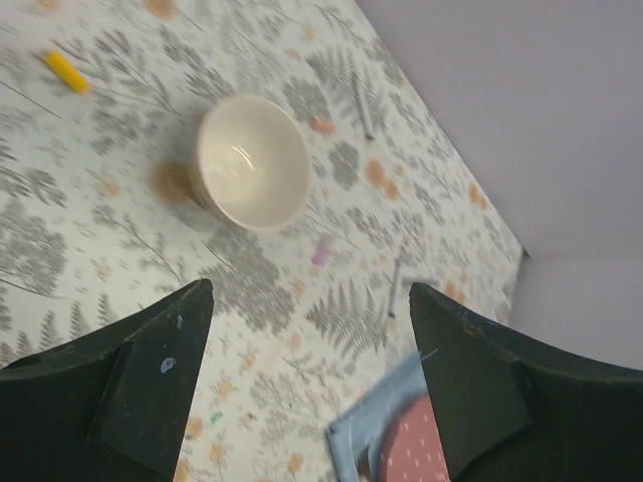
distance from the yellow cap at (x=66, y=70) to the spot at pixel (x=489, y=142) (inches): 24.3
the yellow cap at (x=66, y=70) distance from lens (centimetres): 29.0
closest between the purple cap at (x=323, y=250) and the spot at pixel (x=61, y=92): spot at pixel (x=61, y=92)
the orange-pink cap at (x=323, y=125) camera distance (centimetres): 47.7
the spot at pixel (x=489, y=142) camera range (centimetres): 66.9
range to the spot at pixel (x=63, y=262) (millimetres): 290
